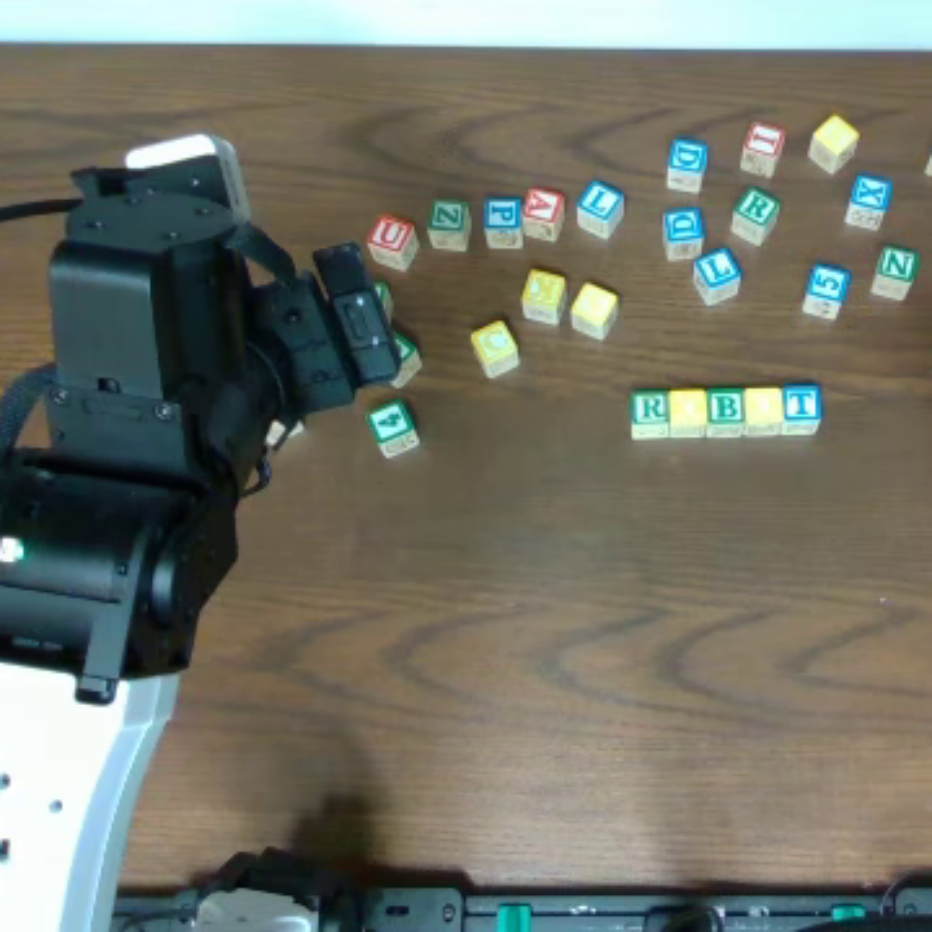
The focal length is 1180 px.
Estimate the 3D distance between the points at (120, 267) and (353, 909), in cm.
46.1
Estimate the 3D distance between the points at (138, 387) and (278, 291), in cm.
12.7
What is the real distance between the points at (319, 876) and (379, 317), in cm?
35.2
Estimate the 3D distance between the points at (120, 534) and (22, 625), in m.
0.042
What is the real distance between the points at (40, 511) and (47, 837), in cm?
10.4
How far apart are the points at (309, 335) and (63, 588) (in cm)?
18.9
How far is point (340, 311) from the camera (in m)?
0.555
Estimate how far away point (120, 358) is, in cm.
40.6
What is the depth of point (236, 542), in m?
0.445
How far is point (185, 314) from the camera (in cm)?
41.9
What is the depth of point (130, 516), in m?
0.387
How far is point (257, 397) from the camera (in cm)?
49.5
